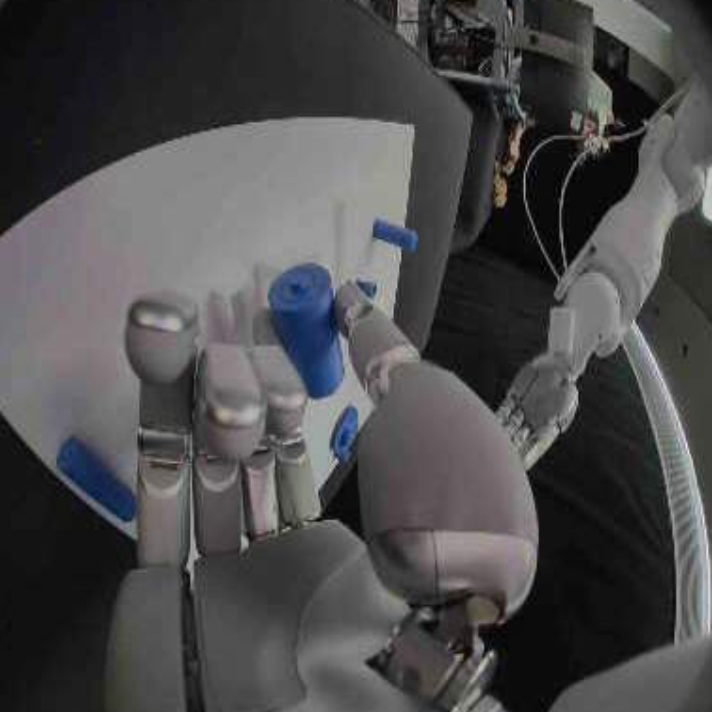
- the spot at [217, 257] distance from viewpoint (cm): 12
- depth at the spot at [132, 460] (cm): 10
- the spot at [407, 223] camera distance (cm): 33
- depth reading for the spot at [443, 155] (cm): 38
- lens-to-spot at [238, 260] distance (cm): 13
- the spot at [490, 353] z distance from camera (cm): 139
